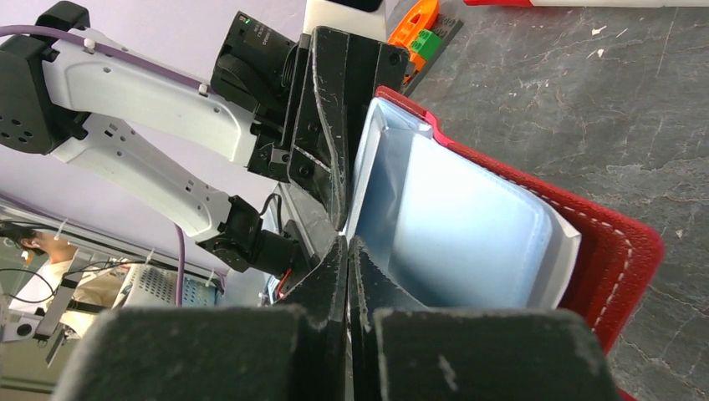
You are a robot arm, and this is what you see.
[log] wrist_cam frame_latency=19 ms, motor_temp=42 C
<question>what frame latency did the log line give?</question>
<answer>the log line gave a frame latency of 19 ms.</answer>
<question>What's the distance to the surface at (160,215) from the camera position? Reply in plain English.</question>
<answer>The scene depth at the surface at (160,215) is 806 millimetres.</answer>
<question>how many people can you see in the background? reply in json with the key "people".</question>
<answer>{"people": 1}</answer>
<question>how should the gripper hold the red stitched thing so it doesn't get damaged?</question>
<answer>grip the edge gently, don't crease it</answer>
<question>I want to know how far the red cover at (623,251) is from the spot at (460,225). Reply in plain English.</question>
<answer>The straight-line distance between the red cover at (623,251) and the spot at (460,225) is 43 millimetres.</answer>
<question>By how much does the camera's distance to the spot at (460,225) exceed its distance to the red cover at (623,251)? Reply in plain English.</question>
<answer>Seen from the camera, the spot at (460,225) lies further off than the red cover at (623,251) by about 30 millimetres.</answer>
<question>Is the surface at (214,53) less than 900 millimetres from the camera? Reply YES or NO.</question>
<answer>YES</answer>
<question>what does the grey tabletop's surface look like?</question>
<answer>it's dark grey with thin, pale veins running through it, like marble or stone.</answer>
